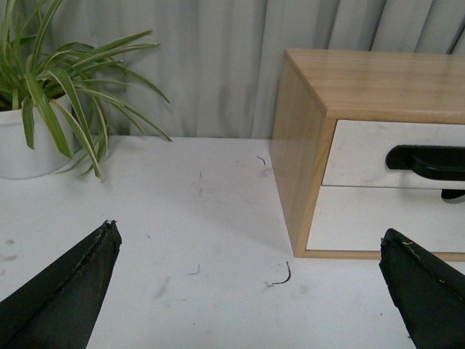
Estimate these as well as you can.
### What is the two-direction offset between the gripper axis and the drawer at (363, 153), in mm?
146 millimetres right, then 98 millimetres down

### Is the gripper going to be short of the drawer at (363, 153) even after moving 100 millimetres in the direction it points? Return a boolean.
true

